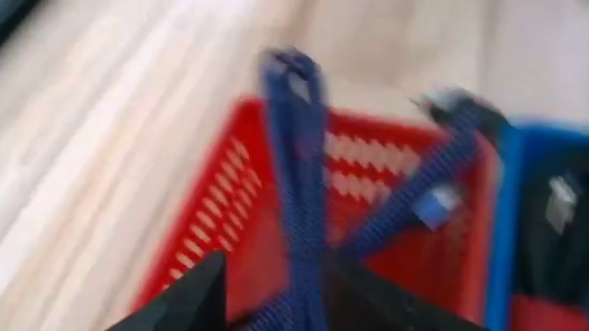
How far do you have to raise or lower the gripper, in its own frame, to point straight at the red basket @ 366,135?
In gripper coordinates, the vertical correction needed to align with the red basket @ 366,135 is 29 millimetres up.
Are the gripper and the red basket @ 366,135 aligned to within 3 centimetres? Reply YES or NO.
NO.
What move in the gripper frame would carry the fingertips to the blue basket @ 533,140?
It's 106 millimetres right, 30 millimetres up and 48 millimetres forward in the gripper's frame.
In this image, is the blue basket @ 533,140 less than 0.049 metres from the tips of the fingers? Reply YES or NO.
NO.
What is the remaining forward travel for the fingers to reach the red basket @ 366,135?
The red basket @ 366,135: 70 millimetres.
